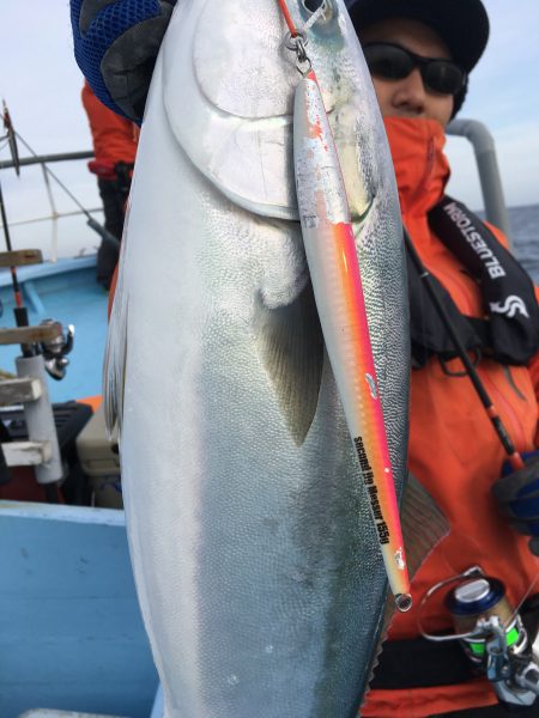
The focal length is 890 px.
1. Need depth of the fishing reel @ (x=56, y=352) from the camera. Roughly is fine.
1677 mm or so.
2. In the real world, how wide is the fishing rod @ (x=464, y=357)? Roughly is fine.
About 10 mm.
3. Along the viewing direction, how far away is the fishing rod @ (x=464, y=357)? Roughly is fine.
Roughly 1118 mm.
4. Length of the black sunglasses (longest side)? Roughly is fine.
140 mm or so.
